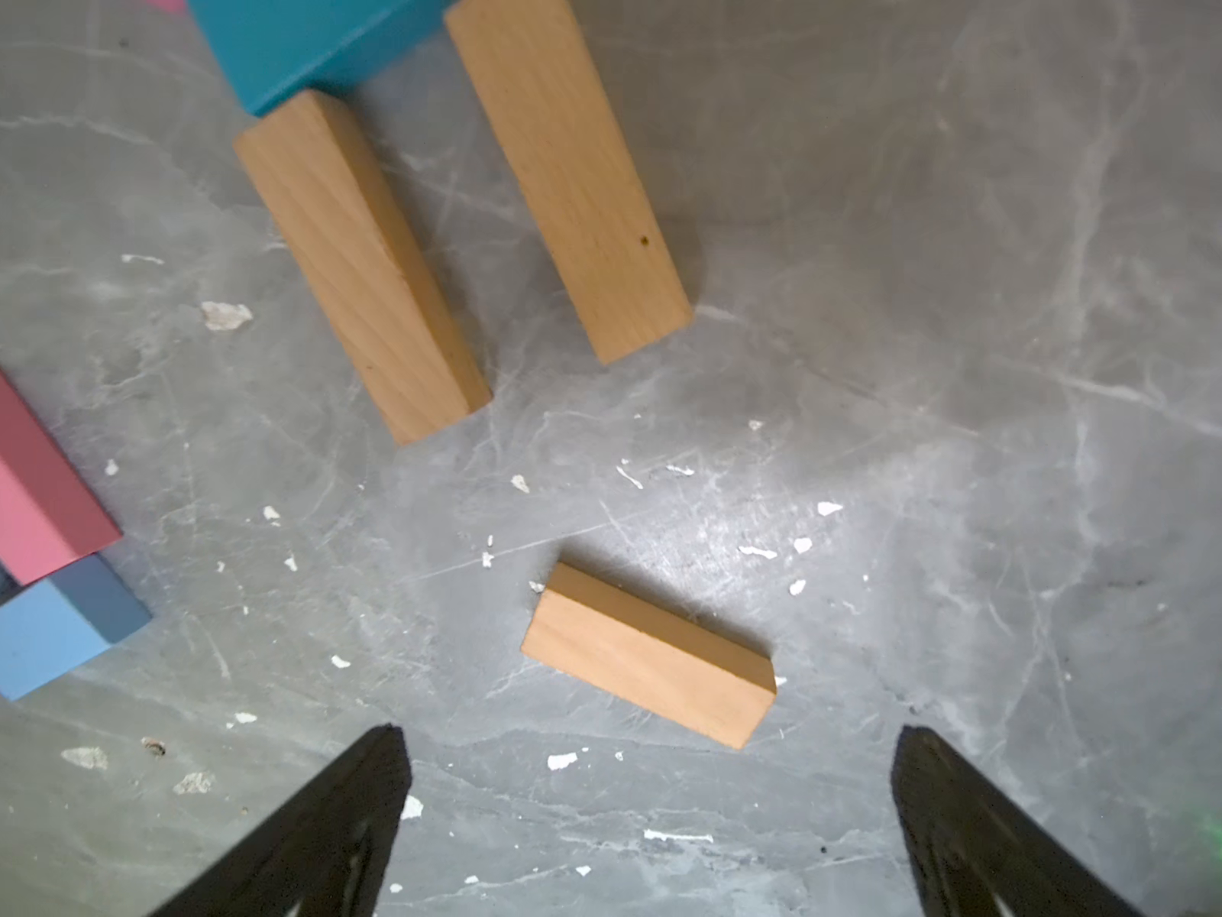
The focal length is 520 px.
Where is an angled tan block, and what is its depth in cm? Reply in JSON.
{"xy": [600, 635], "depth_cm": 15.2}
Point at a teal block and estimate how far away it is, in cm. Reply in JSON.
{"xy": [284, 46], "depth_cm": 11.3}
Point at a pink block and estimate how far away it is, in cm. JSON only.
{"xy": [55, 533], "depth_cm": 16.4}
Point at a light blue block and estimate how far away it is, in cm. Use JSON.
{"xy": [75, 613], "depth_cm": 17.3}
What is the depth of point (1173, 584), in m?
0.144
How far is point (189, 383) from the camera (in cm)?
15.8
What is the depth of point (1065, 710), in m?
0.160
